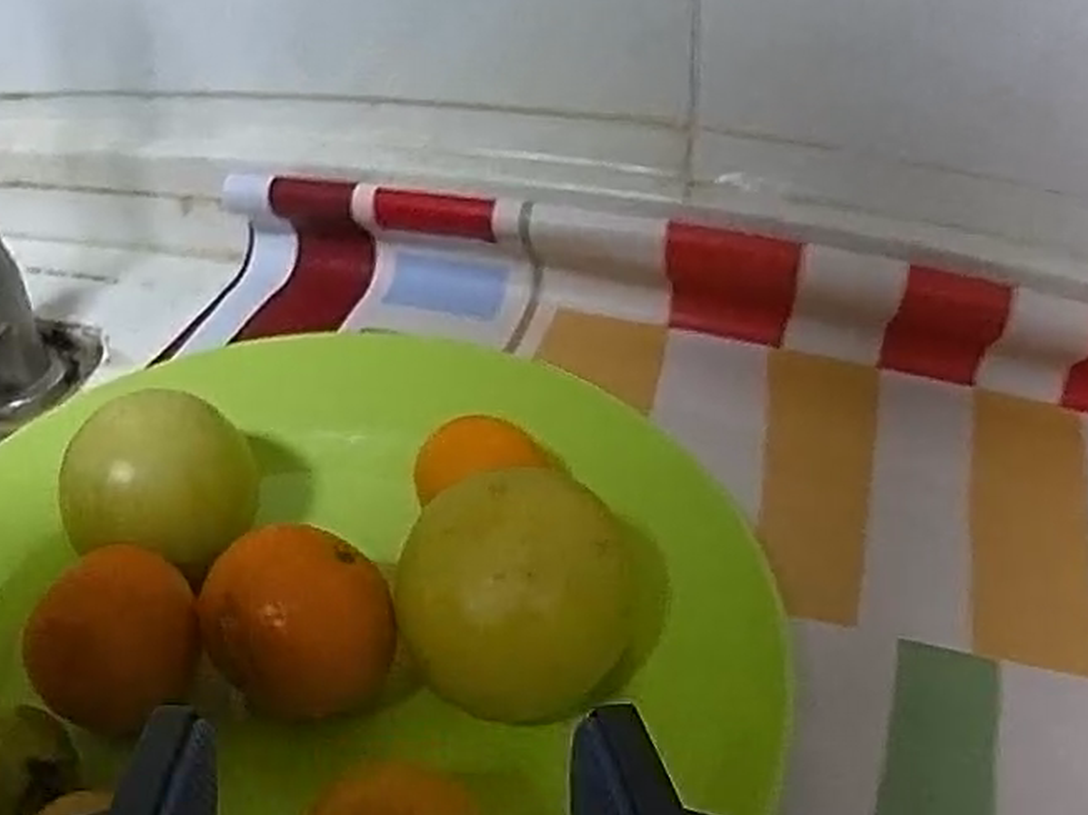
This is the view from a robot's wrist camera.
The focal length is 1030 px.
Input: If the wrist camera rolled 180 degrees about its lens axis, on which side of the green tomato at pixel x=160, y=471 would the yellow fruit at pixel x=511, y=576 appear, right or left?
Output: left
Input: If a tracker's offset is estimated x minus true x (rightward positive), and it put the estimate on the yellow fruit at pixel x=511, y=576 when the truth was the green tomato at pixel x=160, y=471, is the offset positive or negative?
Output: positive
